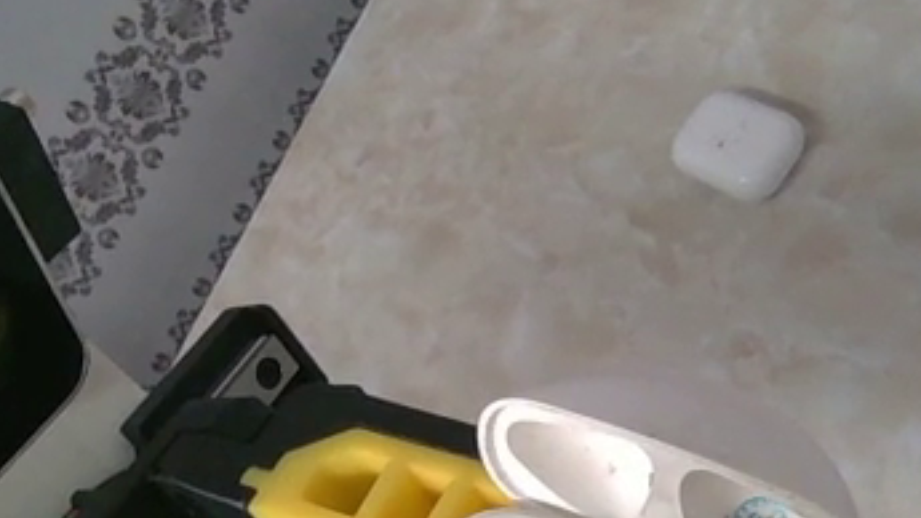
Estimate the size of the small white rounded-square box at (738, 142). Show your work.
Physical span ≈ 4.5 cm
Edge pixels: (716, 187), (761, 99)
Span in pixels = sqrt((761 - 716)^2 + (187 - 99)^2) = 99 px
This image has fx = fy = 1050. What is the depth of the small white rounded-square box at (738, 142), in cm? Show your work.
Depth = focal length * physical span / span in pixels = 1050 * 4.5 / 99 = 47.7 cm
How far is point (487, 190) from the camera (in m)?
0.576
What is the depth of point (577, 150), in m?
0.552
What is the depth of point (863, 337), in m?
0.434
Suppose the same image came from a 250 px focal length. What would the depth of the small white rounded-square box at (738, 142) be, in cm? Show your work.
Depth = focal length * physical span / span in pixels = 250 * 4.5 / 99 = 11.4 cm
